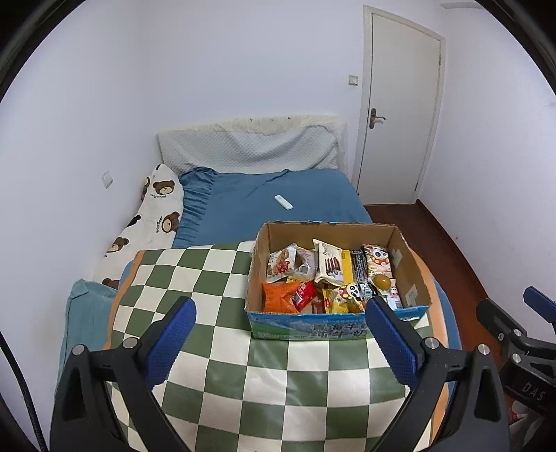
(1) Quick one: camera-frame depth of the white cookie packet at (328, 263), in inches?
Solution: Roughly 17.7 inches from the viewpoint.
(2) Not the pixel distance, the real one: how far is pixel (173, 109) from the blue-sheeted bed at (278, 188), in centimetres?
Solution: 106.1 centimetres or so.
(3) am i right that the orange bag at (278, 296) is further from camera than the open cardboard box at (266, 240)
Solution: No.
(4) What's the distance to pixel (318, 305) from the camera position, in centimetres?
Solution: That's 43.2 centimetres.
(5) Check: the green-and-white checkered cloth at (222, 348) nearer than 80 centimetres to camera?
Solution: Yes.
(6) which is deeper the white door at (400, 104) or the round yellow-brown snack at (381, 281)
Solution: Probably the white door.
